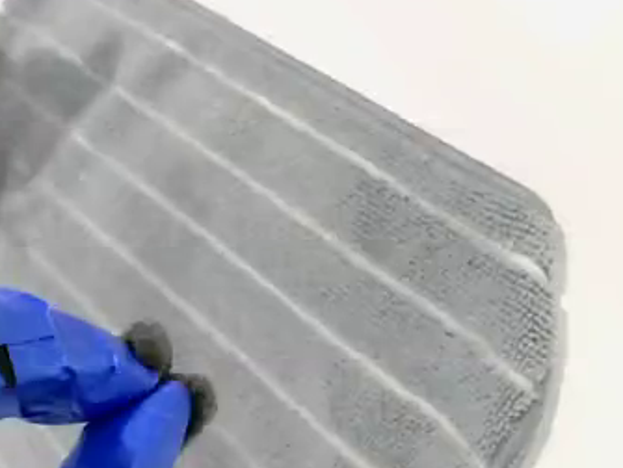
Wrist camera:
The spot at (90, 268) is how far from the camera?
31.8 cm
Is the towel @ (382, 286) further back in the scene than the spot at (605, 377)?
yes
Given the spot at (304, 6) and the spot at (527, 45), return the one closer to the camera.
the spot at (527, 45)
